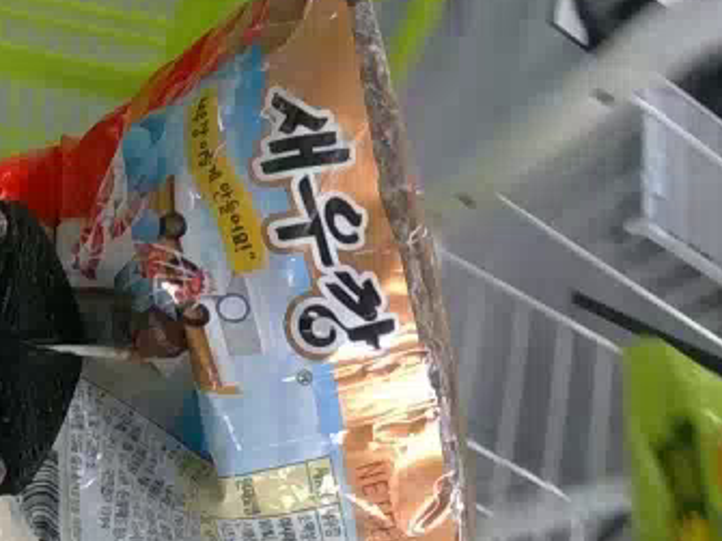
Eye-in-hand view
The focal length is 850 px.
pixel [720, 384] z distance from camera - 0.353 m
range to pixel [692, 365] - 0.363 m
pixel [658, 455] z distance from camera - 0.349 m
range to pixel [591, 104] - 0.294 m
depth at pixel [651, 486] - 0.344 m
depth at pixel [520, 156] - 0.322 m
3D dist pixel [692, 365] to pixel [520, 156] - 0.125 m
